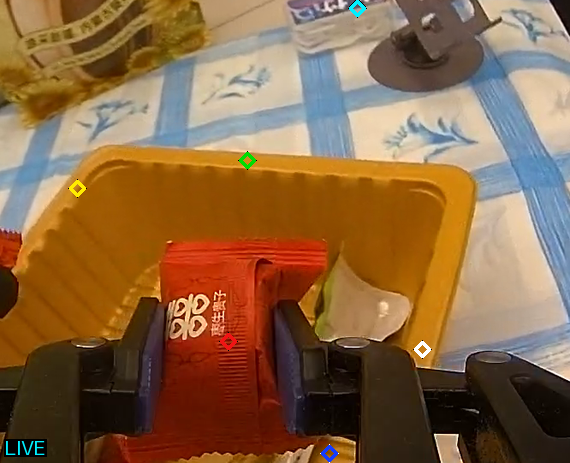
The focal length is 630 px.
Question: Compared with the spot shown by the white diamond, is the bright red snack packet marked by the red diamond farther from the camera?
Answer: nope

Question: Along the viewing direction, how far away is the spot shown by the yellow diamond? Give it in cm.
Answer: I'd estimate 33.8 cm.

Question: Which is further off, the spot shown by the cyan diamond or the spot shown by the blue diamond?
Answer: That's the spot shown by the cyan diamond.

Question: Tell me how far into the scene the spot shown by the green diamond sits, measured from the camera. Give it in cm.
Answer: It's 31.8 cm away.

